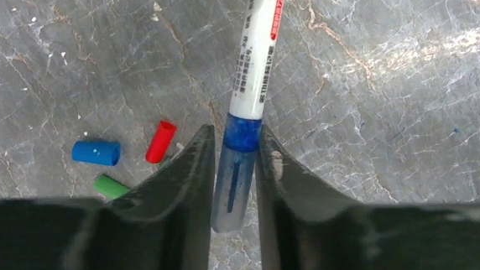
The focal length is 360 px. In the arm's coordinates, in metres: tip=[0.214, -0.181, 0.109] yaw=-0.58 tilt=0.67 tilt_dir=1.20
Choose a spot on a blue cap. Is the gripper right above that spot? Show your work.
Blue cap: pixel (89, 152)
Spot straight below the gripper: (260, 80)
Gap right in the image ≈ -0.121 m
Gap up in the image ≈ -0.052 m
Image right, in the arm's axes = (cos(yaw), sin(yaw)) = (cos(-0.58), sin(-0.58)) = (0.836, -0.548)
Image up, in the arm's axes = (-sin(yaw), cos(yaw)) = (0.548, 0.836)
Move = gap right × image right + gap up × image up = -0.121 × (0.836, -0.548) + (-0.052) × (0.548, 0.836) = (-0.130, 0.023) m
Goal = tip + move = (0.214, -0.181) + (-0.130, 0.023) = (0.084, -0.158) m
Distance to move = √((-0.130)² + 0.023²) = 0.132 m
Lined up (within 0.02 m)? 0.132 ≥ 0.02, so no
